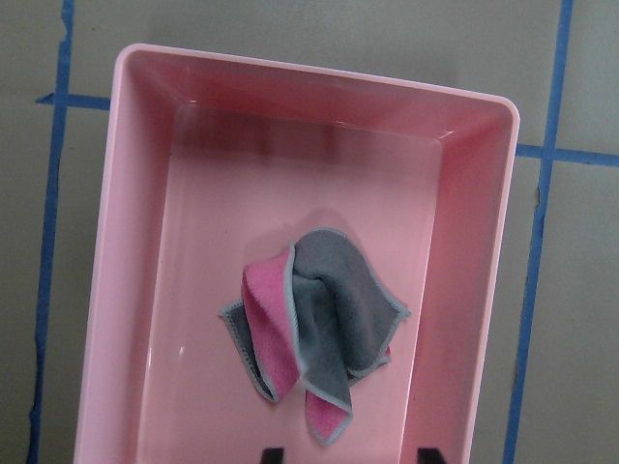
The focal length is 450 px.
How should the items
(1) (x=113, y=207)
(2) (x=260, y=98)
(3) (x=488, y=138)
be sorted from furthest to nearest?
(2) (x=260, y=98)
(3) (x=488, y=138)
(1) (x=113, y=207)

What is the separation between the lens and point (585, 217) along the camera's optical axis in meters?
0.388

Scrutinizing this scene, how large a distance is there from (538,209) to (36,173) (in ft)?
1.371

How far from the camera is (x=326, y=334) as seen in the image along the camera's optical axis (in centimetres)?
33.3

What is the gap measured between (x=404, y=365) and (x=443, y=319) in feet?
0.231

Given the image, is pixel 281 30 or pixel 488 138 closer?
pixel 488 138

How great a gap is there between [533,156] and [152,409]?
0.386m

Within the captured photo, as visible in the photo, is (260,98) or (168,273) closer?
(260,98)

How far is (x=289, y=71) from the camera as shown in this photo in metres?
0.268

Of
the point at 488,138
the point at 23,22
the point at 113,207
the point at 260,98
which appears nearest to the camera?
the point at 113,207

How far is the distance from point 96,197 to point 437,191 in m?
0.280

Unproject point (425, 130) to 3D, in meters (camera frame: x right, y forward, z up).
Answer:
(0.091, 0.357, 0.079)

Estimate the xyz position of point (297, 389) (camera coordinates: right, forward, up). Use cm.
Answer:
(-1.1, 38.1, -13.5)

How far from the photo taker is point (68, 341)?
367 millimetres

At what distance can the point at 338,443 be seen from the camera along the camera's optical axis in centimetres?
38.5

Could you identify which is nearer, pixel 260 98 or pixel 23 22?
pixel 260 98

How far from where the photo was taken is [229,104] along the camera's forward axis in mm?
346

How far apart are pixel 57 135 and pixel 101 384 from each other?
0.657 feet

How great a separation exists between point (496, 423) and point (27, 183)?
1.458 feet

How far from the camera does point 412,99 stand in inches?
11.47

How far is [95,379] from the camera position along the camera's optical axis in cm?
27.6

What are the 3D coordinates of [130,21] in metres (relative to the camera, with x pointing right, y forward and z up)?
(-0.144, 0.355, 0.166)

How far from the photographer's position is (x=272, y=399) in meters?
0.371
